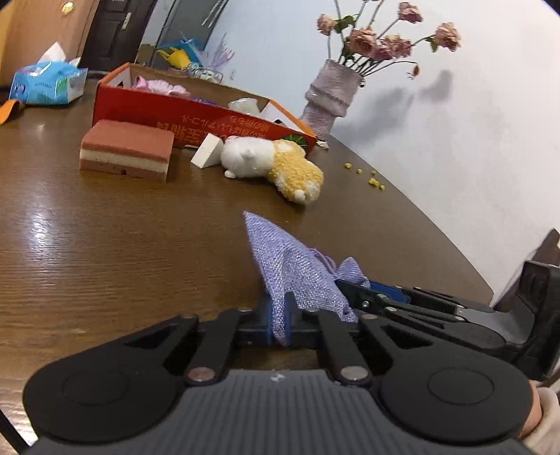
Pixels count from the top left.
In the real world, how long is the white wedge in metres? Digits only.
0.043
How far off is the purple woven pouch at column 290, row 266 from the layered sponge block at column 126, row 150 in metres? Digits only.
0.188
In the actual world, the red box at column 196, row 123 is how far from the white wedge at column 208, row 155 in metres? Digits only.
0.048
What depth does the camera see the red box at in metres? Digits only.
0.295
